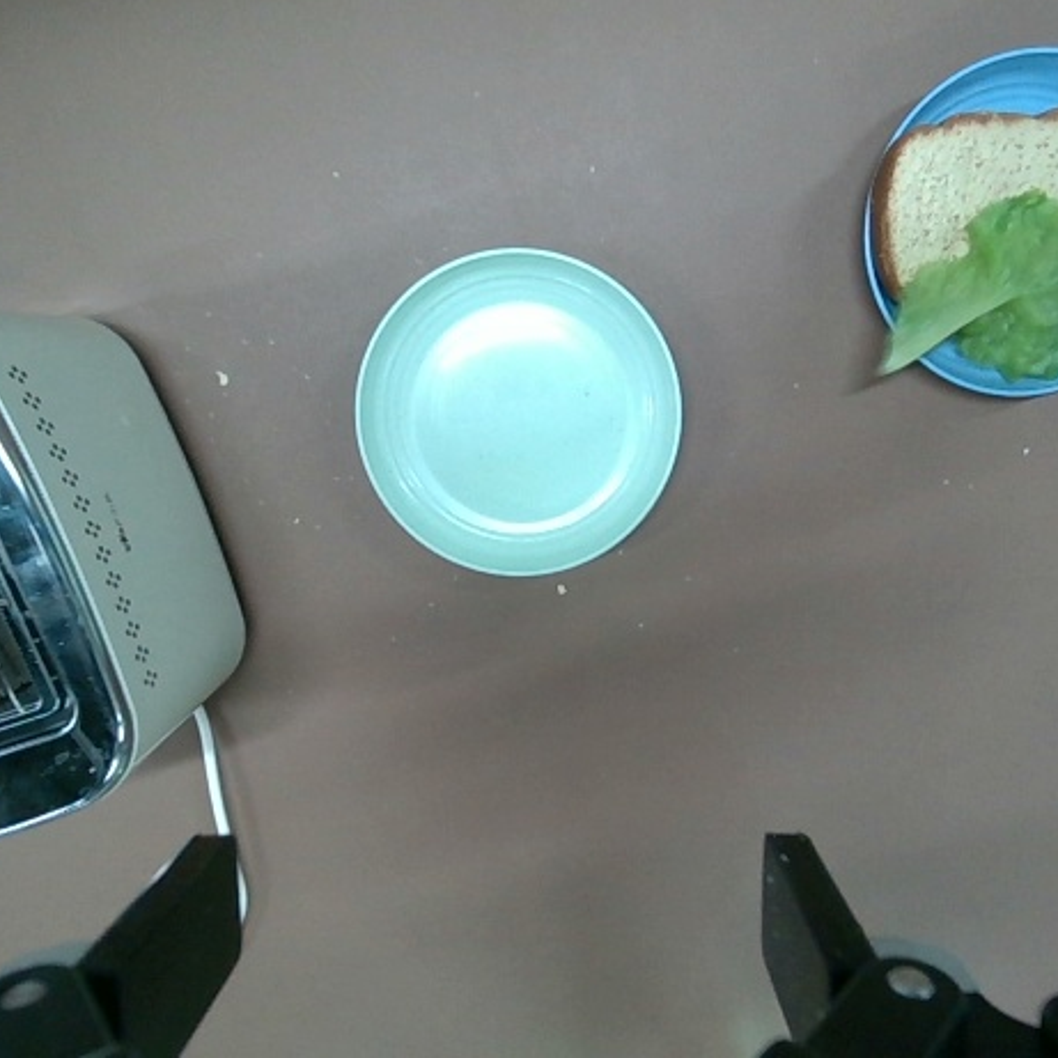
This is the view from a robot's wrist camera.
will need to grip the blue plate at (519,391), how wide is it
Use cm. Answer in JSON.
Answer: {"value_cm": 19.8}
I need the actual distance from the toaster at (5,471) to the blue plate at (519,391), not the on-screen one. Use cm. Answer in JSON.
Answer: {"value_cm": 28.2}
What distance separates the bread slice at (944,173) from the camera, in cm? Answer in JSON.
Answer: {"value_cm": 50.5}
